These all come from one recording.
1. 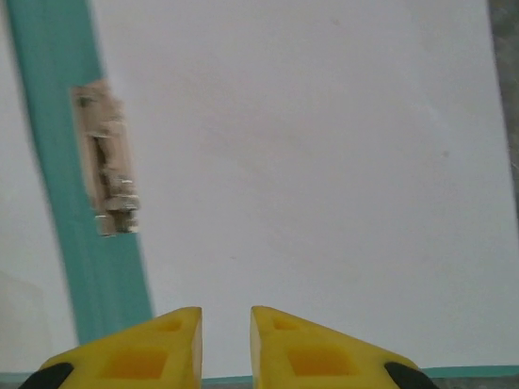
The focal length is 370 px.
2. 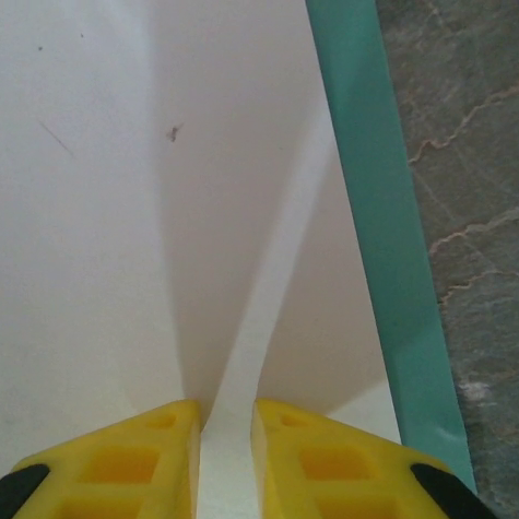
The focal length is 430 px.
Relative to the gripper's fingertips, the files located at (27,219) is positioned 4.2 cm to the left, 4.1 cm up and 1.4 cm forward.
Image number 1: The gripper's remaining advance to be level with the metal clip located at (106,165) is 15.3 cm.
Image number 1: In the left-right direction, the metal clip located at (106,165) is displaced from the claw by 7.8 cm to the left.
